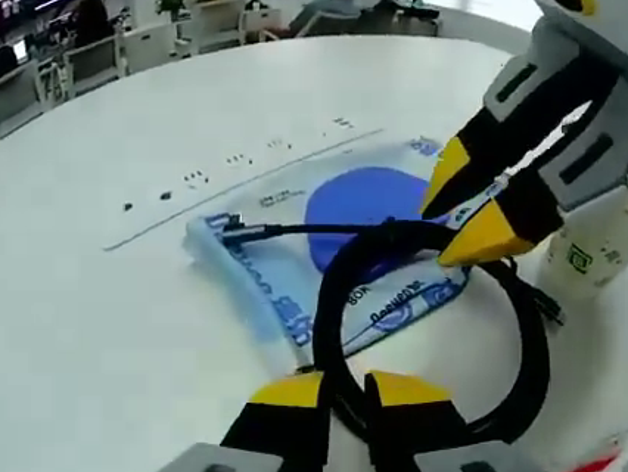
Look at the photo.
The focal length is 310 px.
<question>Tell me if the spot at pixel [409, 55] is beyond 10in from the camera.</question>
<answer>Yes</answer>
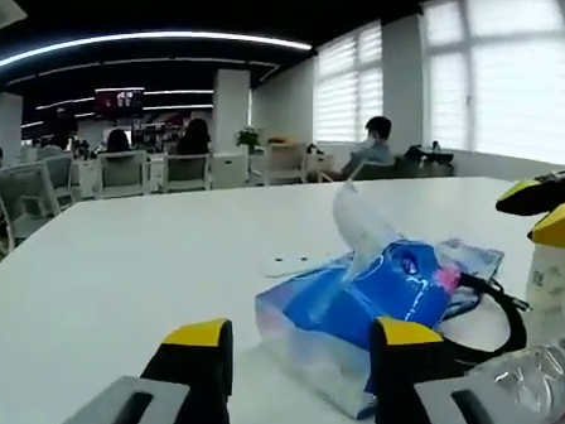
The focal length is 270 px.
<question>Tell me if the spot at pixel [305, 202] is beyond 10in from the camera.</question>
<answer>Yes</answer>
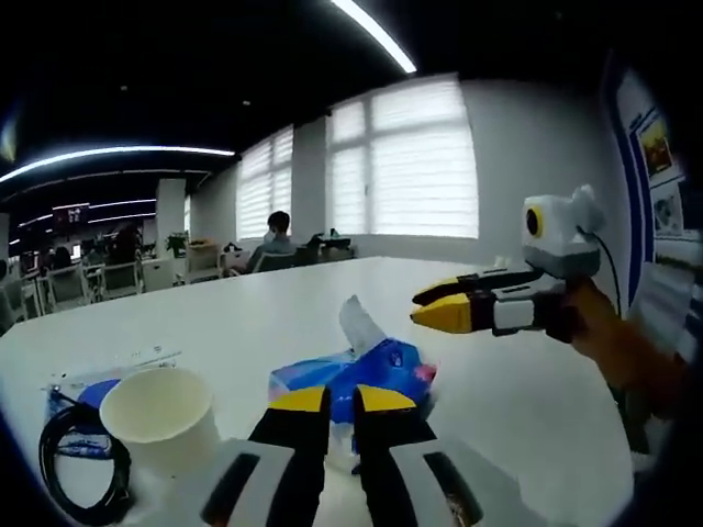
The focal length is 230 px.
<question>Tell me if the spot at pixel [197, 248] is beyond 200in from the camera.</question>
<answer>No</answer>
